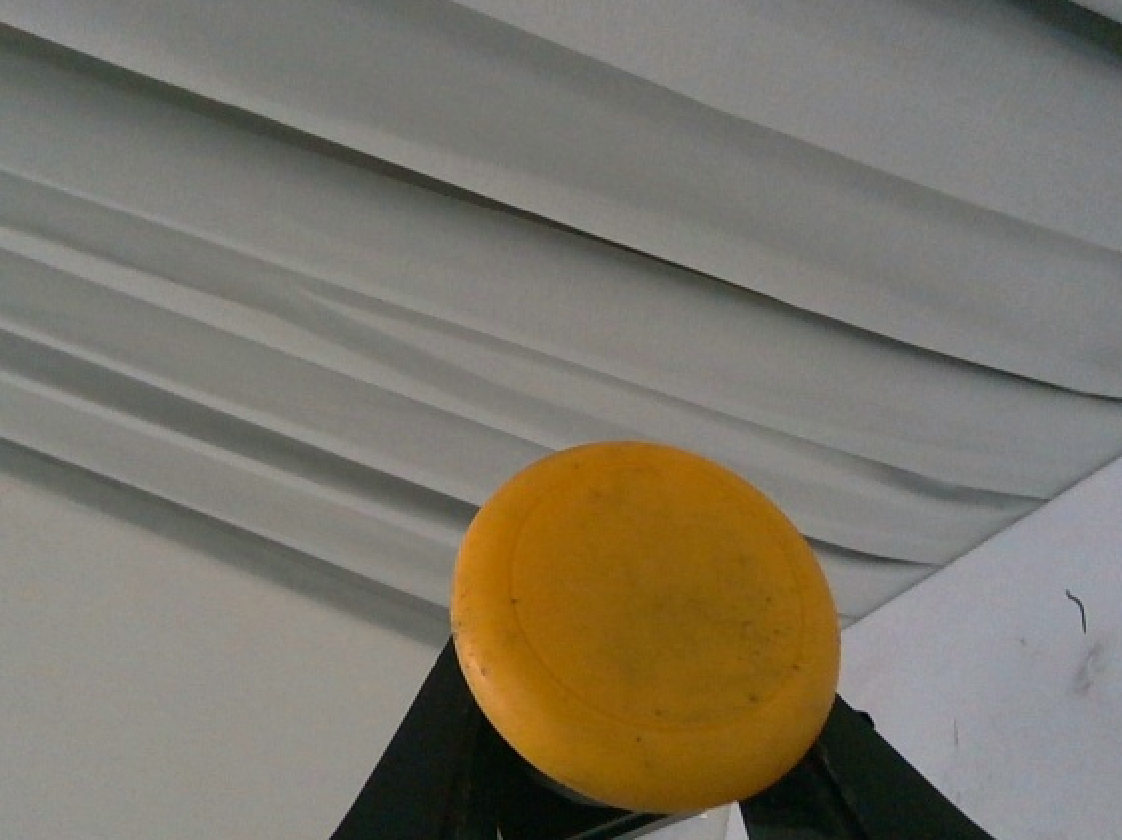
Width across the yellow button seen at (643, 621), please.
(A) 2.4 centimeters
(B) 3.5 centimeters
(B)
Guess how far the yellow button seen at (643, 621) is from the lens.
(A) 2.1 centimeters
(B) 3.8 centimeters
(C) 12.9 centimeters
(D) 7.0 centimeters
(D)
